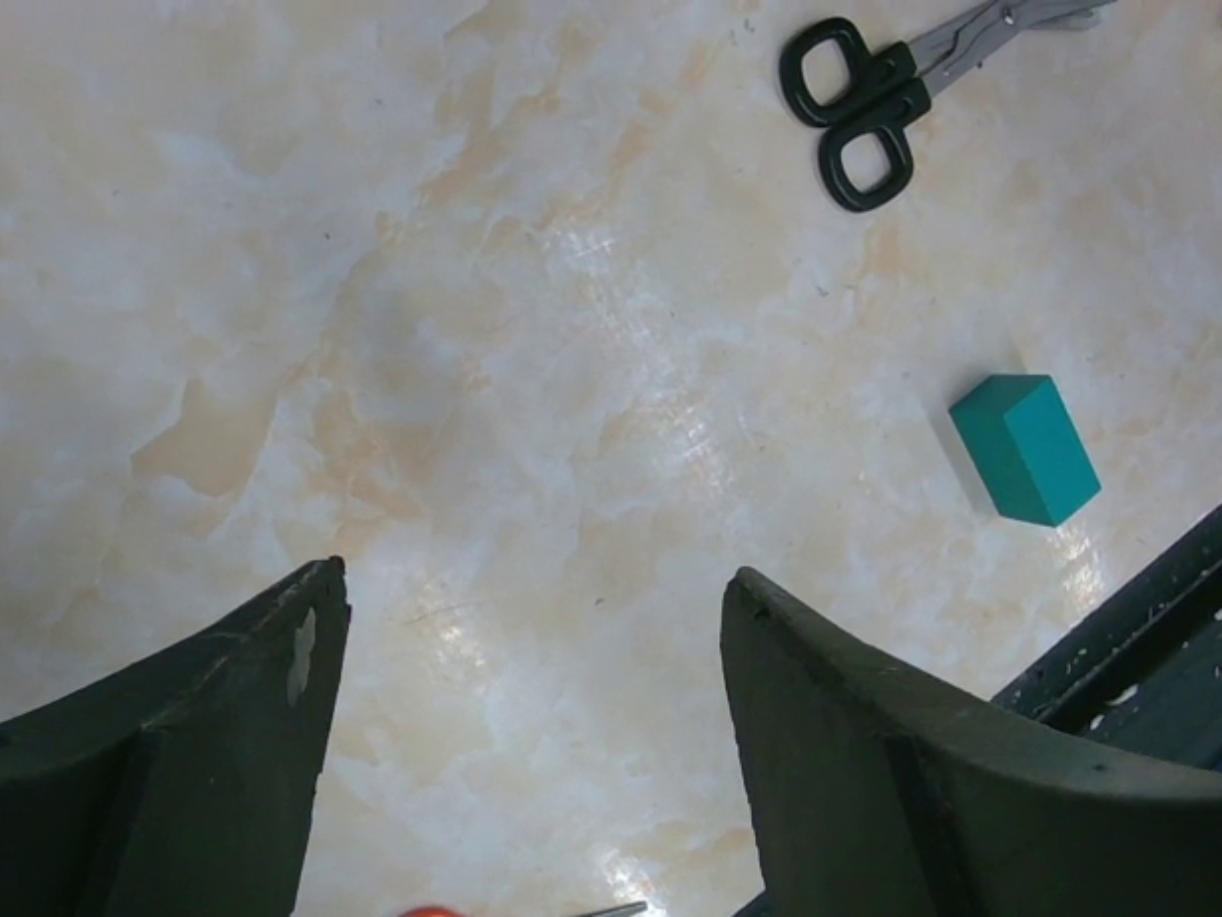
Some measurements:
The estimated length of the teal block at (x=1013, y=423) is six centimetres.
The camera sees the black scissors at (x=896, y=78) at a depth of twenty-nine centimetres.
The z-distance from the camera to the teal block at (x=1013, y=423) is twenty-nine centimetres.
